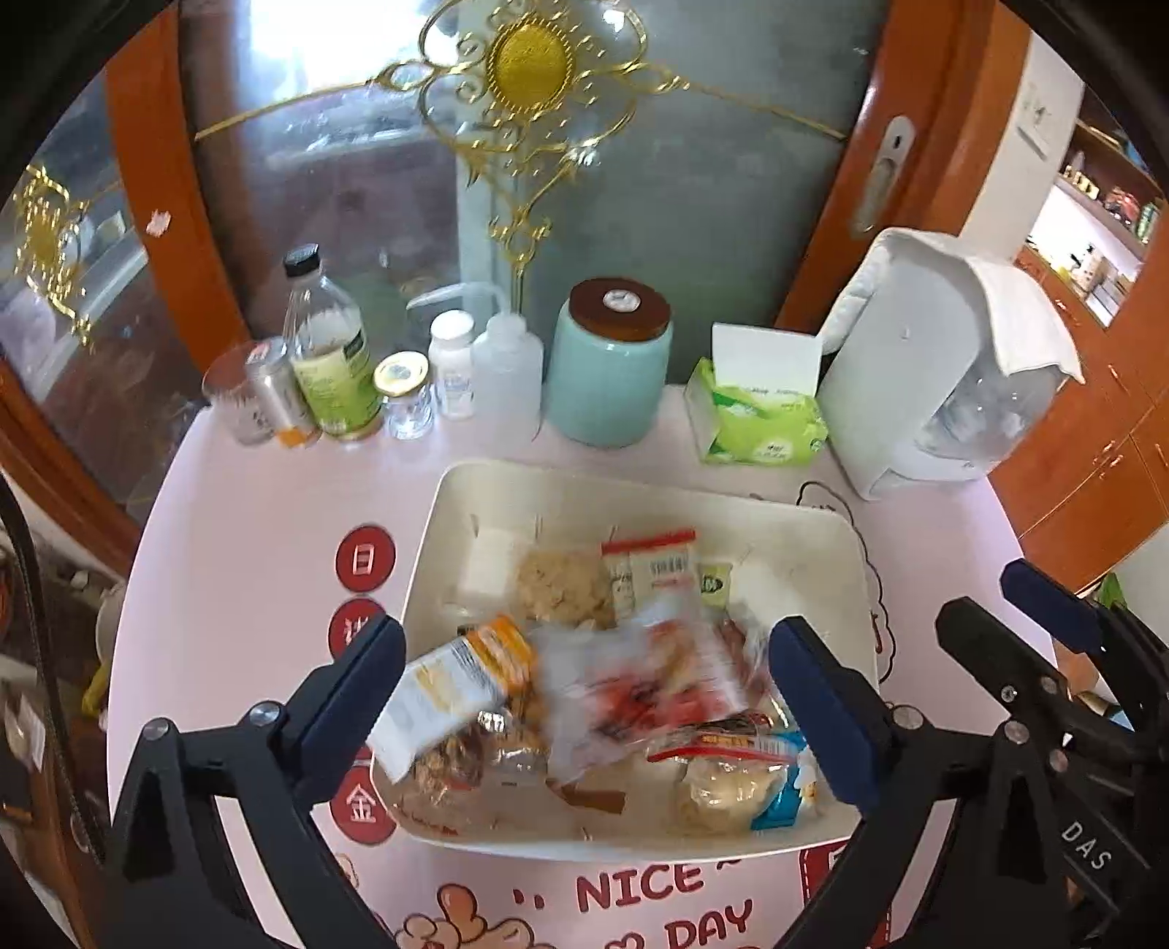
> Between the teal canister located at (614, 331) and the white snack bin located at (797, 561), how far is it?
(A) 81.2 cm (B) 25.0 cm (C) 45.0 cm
(B) 25.0 cm
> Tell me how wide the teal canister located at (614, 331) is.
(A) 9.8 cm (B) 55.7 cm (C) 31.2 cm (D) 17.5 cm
(A) 9.8 cm
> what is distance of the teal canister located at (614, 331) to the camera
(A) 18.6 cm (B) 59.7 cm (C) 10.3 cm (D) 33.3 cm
(D) 33.3 cm
